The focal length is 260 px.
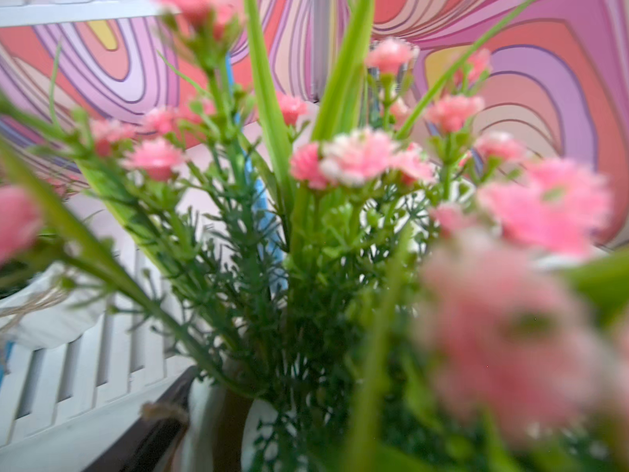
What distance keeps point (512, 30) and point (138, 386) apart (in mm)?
663

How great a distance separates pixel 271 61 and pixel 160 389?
0.65 metres

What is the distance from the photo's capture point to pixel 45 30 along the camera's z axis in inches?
14.88

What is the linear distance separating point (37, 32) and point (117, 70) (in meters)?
0.10

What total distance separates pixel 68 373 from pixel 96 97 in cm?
41.5

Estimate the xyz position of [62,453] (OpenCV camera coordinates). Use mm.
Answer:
(-228, 184, 240)

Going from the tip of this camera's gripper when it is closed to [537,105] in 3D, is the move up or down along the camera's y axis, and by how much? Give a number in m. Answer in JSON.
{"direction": "up", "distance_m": 0.247}

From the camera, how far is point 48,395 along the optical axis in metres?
0.26

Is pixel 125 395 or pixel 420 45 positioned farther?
pixel 420 45

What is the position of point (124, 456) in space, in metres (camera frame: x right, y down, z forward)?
(-0.043, 0.047, 0.060)

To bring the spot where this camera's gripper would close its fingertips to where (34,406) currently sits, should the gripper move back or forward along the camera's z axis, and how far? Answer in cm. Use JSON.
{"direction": "forward", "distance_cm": 15.7}

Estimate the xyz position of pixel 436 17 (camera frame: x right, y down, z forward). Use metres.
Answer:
(0.220, -0.372, 0.473)

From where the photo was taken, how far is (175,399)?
7.9cm

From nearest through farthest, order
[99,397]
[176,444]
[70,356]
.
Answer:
1. [176,444]
2. [99,397]
3. [70,356]

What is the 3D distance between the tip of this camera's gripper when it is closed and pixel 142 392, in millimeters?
252

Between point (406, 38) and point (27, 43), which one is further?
point (406, 38)

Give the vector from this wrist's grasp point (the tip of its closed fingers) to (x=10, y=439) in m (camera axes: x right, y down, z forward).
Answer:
(-0.267, 0.119, 0.138)

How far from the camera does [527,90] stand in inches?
16.69

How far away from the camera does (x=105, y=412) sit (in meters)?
0.25

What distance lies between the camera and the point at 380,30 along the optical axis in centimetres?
56.4

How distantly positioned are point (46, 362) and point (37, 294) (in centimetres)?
10.5

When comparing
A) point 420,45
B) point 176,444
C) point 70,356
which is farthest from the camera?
point 420,45

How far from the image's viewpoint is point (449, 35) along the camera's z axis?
1.542ft

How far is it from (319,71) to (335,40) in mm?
87

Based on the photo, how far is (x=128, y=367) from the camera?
276mm

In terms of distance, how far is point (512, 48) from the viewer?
0.41m

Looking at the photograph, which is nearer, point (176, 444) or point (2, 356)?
point (176, 444)
